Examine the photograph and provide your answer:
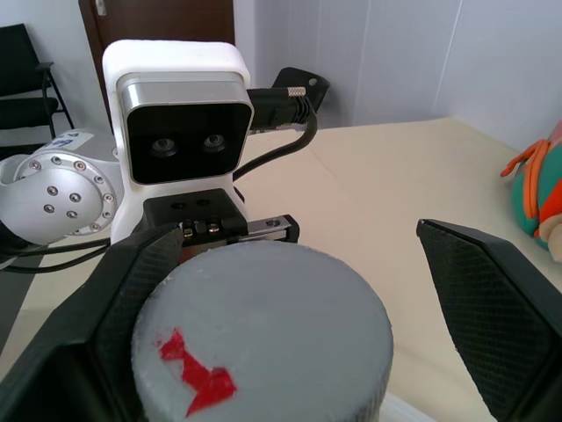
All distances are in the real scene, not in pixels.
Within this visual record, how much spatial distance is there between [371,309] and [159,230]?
0.053 metres

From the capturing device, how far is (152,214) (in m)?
0.135

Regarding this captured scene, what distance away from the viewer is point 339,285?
7.4 centimetres

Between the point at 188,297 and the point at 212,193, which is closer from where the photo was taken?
the point at 188,297

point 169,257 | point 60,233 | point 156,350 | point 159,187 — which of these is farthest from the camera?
point 60,233

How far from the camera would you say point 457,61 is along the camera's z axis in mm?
766

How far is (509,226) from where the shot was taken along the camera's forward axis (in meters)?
0.440

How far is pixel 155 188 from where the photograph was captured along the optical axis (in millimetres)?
142

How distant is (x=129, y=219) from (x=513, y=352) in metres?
0.140

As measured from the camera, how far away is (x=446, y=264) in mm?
85

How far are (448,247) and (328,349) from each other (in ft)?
0.142

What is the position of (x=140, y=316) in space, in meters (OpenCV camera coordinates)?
(-0.026, 0.021, 0.065)

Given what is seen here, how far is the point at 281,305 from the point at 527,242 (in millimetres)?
461

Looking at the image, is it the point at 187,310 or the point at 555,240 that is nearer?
the point at 187,310

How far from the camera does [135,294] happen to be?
6.6cm

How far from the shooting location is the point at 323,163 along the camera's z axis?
1.900ft

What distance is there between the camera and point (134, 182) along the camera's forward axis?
0.136 meters

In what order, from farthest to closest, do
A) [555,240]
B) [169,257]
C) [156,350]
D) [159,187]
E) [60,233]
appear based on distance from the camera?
1. [555,240]
2. [60,233]
3. [159,187]
4. [169,257]
5. [156,350]

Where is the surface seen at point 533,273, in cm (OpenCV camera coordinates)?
(4.9, 1.3, 6.5)

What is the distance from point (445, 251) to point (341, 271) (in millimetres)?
29

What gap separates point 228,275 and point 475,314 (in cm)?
5.3

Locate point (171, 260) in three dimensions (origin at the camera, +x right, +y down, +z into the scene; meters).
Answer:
(-0.026, 0.013, 0.085)

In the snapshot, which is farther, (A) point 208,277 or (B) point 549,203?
(B) point 549,203
